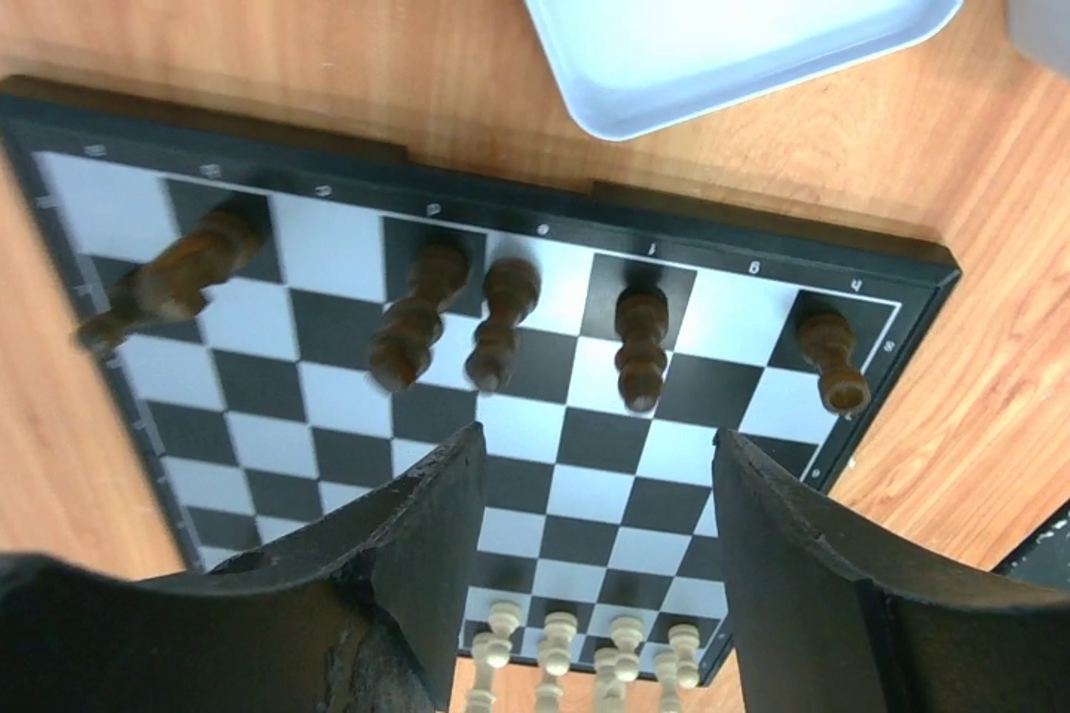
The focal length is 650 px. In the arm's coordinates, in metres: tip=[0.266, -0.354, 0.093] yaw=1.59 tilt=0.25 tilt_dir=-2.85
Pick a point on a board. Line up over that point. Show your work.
Board: at (272, 434)
Going straight down, the gripper lands at: (614, 300)
Offset right in the image ≈ -0.132 m
Offset up in the image ≈ -0.071 m
Image right, in the arm's axes = (cos(yaw), sin(yaw)) = (cos(1.59), sin(1.59)) = (-0.019, 1.000)
Image up, in the arm's axes = (-sin(yaw), cos(yaw)) = (-1.000, -0.019)
Move = offset right × image right + offset up × image up = -0.132 × (-0.019, 1.000) + (-0.071) × (-1.000, -0.019) = (0.074, -0.131) m
Goal = tip + move = (0.266, -0.354) + (0.074, -0.131) = (0.340, -0.485) m
Distance to move = √(0.074² + (-0.131)²) = 0.150 m
Lined up to begin with (within 0.02 m)? 0.150 ≥ 0.02, so no
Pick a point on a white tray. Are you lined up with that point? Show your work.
White tray: at (657, 60)
Going straight down, the gripper lands at: (614, 300)
Offset right in the image ≈ 0.008 m
Offset up in the image ≈ 0.066 m
Image right, in the arm's axes = (cos(yaw), sin(yaw)) = (cos(1.59), sin(1.59)) = (-0.019, 1.000)
Image up, in the arm's axes = (-sin(yaw), cos(yaw)) = (-1.000, -0.019)
Move = offset right × image right + offset up × image up = 0.008 × (-0.019, 1.000) + 0.066 × (-1.000, -0.019) = (-0.066, 0.007) m
Goal = tip + move = (0.266, -0.354) + (-0.066, 0.007) = (0.200, -0.347) m
Distance to move = √((-0.066)² + 0.007²) = 0.066 m
Lined up (within 0.02 m)? 0.066 ≥ 0.02, so no
